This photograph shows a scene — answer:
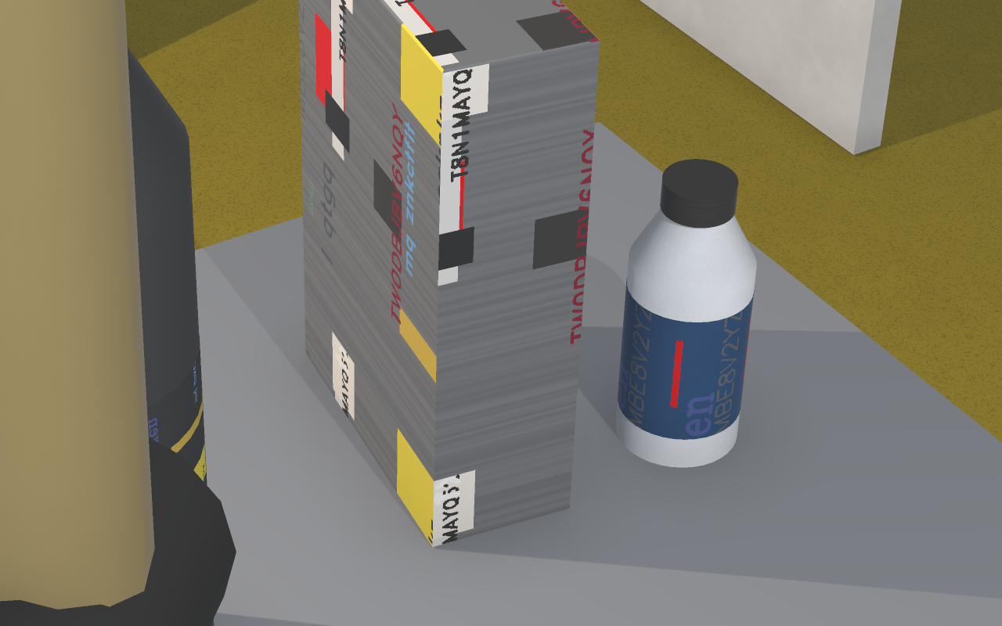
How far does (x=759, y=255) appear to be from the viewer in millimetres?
1128

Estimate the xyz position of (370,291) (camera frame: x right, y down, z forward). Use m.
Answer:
(-0.052, -0.009, 0.952)

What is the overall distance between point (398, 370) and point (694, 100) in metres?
1.534

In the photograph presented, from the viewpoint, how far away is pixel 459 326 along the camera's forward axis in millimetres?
894

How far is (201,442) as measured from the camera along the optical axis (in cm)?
81.6

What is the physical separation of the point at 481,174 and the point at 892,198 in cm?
149.5

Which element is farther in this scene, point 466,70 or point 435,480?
point 435,480

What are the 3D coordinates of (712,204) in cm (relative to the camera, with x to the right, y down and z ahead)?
(8.2, -4.2, 93.6)

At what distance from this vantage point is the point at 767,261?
112.4cm

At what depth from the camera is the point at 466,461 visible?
935 mm

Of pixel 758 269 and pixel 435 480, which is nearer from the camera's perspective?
pixel 435 480

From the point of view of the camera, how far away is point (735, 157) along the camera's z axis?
235.3 centimetres

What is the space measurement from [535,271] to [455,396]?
0.059m

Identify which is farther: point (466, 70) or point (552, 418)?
point (552, 418)

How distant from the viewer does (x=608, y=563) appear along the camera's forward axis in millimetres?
950

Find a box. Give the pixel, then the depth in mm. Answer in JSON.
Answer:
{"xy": [450, 243], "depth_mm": 870}

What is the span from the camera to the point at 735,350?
3.196 feet

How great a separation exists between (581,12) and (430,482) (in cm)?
169.0
